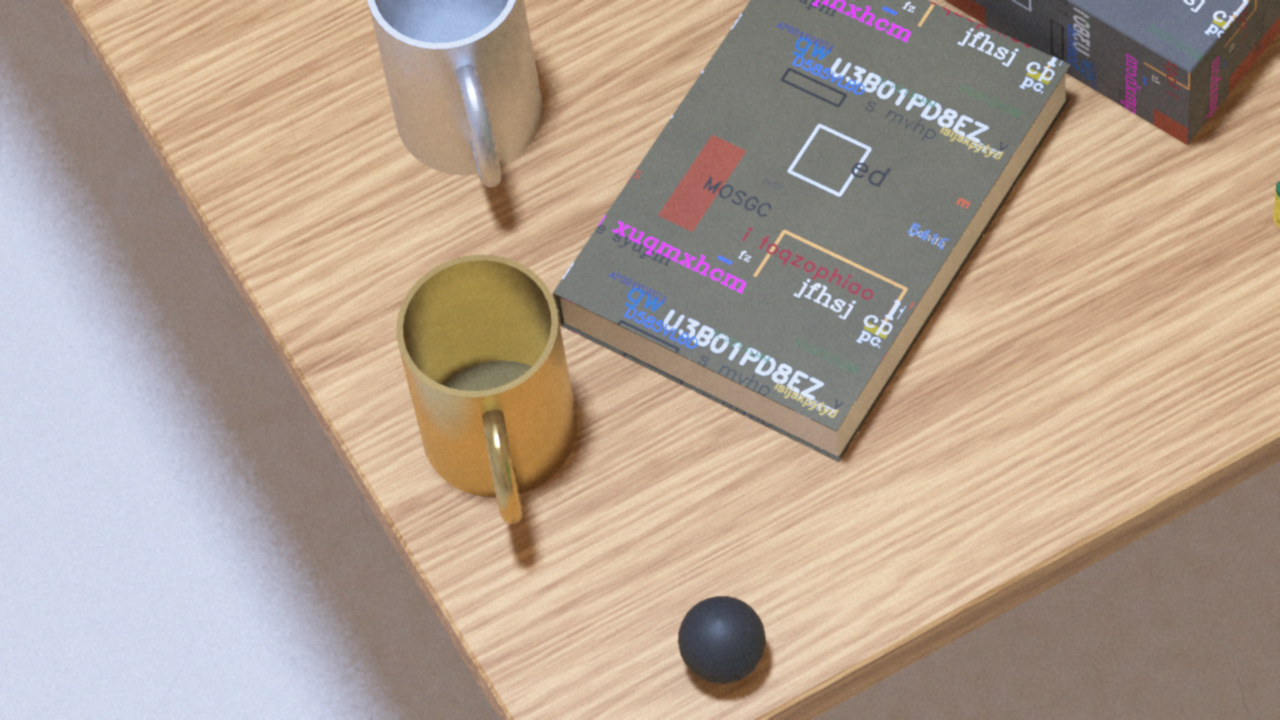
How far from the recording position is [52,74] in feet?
10.390

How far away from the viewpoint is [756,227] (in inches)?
90.16

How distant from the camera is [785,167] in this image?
2305 millimetres

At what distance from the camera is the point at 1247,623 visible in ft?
9.565

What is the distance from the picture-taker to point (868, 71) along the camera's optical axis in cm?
232.6

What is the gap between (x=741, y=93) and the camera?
2.326 meters

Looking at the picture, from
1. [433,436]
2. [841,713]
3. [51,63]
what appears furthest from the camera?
[51,63]

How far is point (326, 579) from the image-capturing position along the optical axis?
9.765ft

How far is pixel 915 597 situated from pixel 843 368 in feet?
0.366

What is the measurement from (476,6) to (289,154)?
4.61 inches

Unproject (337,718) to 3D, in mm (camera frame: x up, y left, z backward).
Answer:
(-215, 182, -2931)

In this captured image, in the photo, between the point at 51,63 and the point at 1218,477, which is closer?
the point at 1218,477

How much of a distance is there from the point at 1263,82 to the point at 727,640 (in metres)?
0.401

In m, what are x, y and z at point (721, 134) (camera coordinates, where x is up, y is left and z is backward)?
(0.107, -0.039, -2.316)

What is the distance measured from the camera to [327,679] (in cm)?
294.4

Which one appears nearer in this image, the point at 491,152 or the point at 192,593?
the point at 491,152

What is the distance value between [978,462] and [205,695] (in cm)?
82.0
